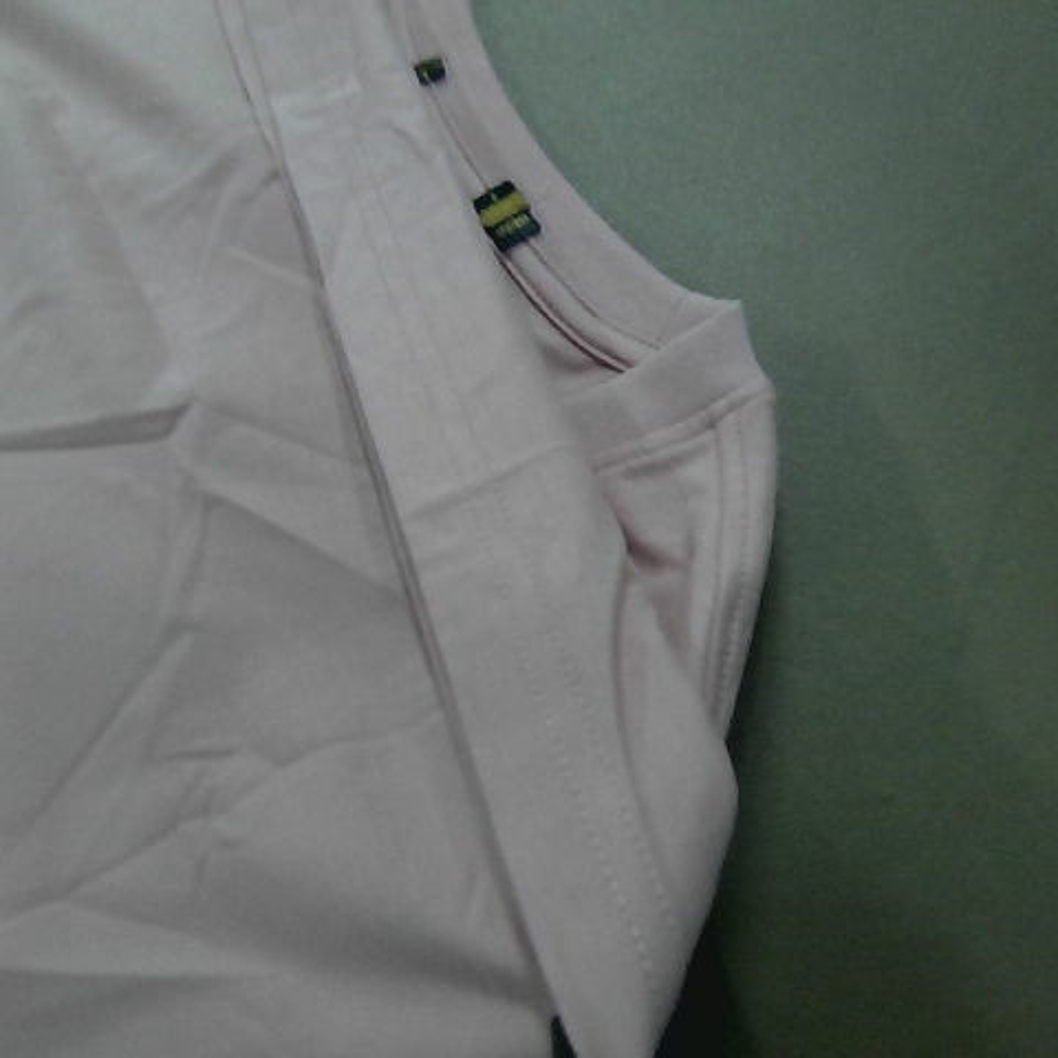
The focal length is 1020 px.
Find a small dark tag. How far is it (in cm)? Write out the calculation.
Position in the image: (510, 214)
Endpoints: (483, 229), (528, 202)
Size in pixels = sqrt((528 - 483)**2 + (229 - 202)**2) = 52 px
Real size ~ 1.3 cm
Depth = focal length * real size / size in pixels = 1020 * 1.3 / 52 = 25.5 cm
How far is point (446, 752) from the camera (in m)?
0.216
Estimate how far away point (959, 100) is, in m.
0.245
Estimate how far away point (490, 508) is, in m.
0.228
